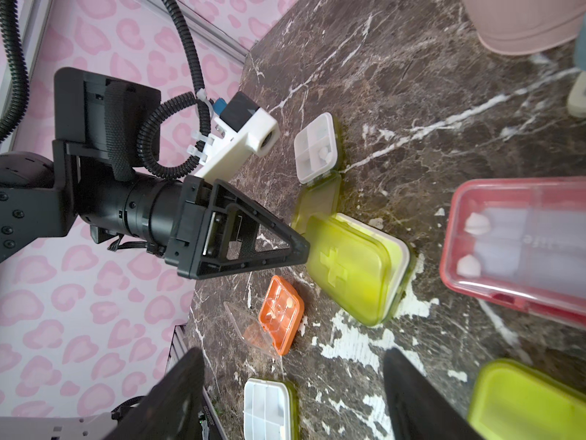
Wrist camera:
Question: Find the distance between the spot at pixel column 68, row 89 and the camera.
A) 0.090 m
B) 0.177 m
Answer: B

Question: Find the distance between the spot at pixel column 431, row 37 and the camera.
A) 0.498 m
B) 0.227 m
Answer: B

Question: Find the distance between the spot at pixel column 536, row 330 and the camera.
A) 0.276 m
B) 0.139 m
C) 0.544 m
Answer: B

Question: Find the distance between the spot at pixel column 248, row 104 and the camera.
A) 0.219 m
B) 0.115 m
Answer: A

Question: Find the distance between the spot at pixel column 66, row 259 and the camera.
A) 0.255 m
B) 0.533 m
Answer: B

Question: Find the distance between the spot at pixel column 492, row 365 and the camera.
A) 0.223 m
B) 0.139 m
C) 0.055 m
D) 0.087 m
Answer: B

